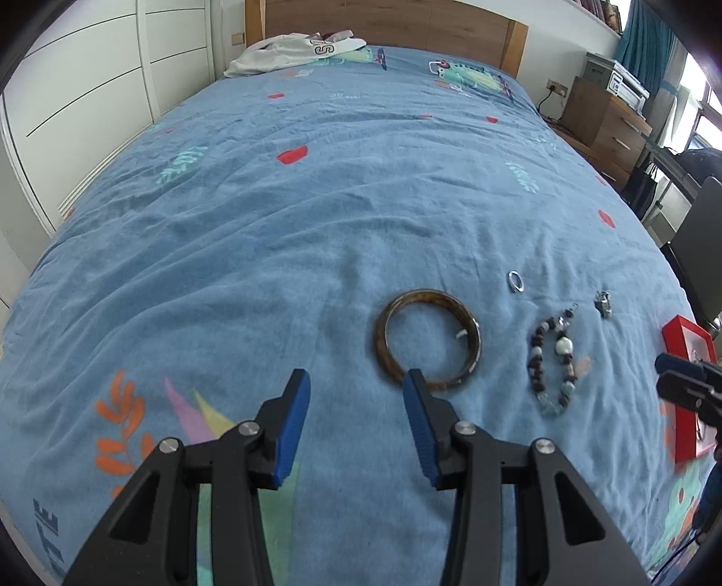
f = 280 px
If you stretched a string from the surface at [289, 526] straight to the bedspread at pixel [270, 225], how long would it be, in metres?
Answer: ~0.229 metres
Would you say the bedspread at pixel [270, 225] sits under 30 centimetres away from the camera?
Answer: Yes
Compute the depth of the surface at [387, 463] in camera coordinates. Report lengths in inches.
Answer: ~5.6 inches
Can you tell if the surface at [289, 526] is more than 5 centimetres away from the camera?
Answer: Yes
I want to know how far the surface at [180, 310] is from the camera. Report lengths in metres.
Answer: ~0.180 metres
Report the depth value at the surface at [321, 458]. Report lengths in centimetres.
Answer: ~14.2 centimetres
